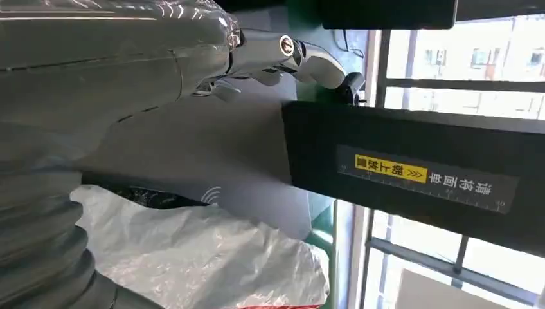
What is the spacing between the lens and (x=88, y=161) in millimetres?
124
